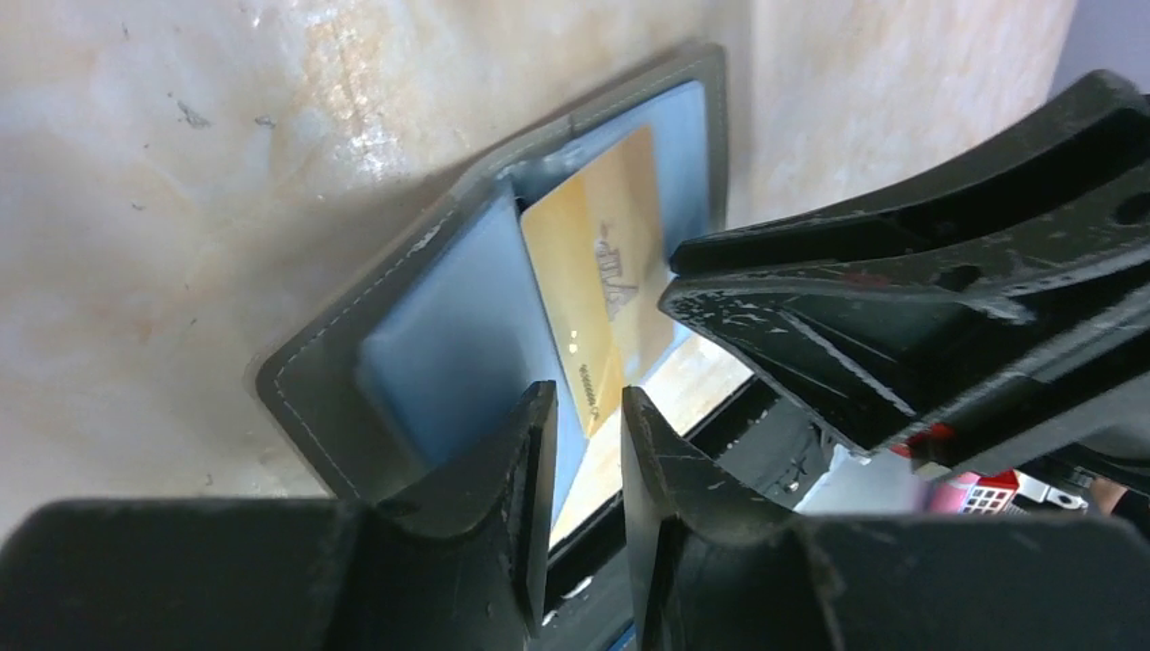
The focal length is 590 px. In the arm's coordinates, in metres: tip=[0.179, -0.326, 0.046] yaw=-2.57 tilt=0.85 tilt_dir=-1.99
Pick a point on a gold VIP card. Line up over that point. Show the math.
Gold VIP card: at (593, 229)
Where the gripper would land: (541, 376)
Gap right in the image ≈ 0.021 m
Gap up in the image ≈ 0.036 m
Image right, in the arm's axes = (cos(yaw), sin(yaw)) = (cos(-2.57), sin(-2.57)) = (-0.841, -0.541)
Image up, in the arm's axes = (-sin(yaw), cos(yaw)) = (0.541, -0.841)
Move = gap right * image right + gap up * image up = 0.021 * (-0.841, -0.541) + 0.036 * (0.541, -0.841) = (0.002, -0.042) m
Goal = tip + move = (0.179, -0.326) + (0.002, -0.042) = (0.181, -0.368) m
Distance to move = sqrt(0.002^2 + (-0.042)^2) = 0.042 m
Lined up before the move (within 0.02 m)? 0.042 >= 0.02, so no
